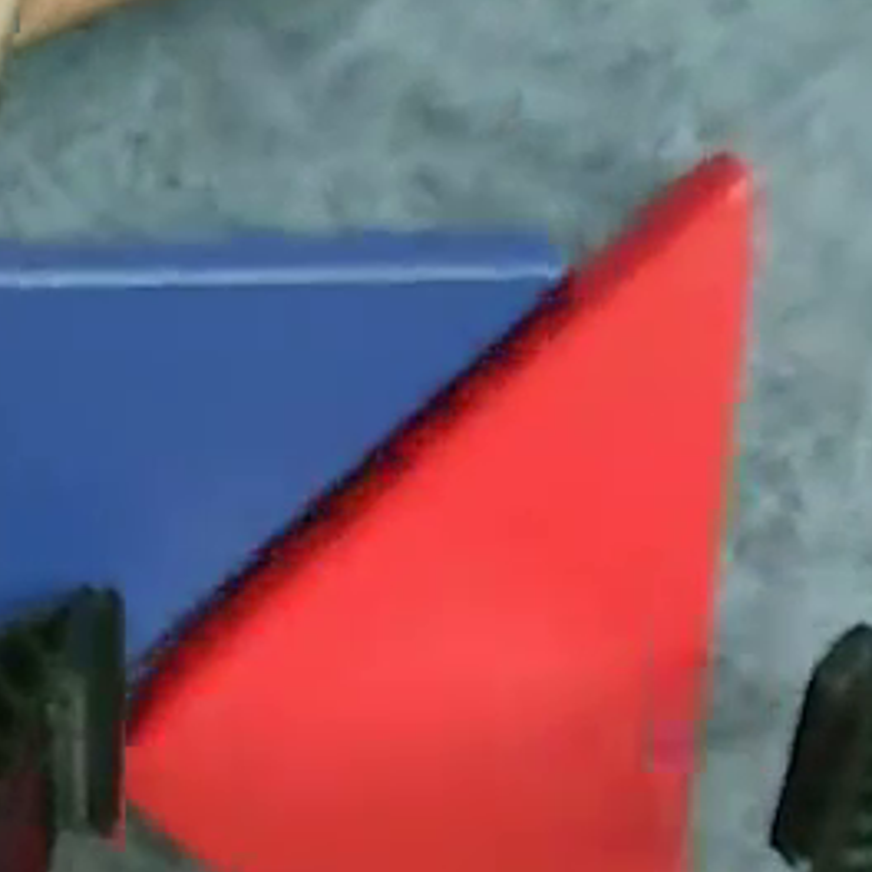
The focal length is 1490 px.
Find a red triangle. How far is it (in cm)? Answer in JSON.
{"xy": [417, 744], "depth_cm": 11.9}
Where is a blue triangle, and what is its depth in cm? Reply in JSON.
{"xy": [146, 401], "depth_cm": 11.3}
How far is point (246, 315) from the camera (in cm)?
11.0
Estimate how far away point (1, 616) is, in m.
0.121
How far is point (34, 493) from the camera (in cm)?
11.6
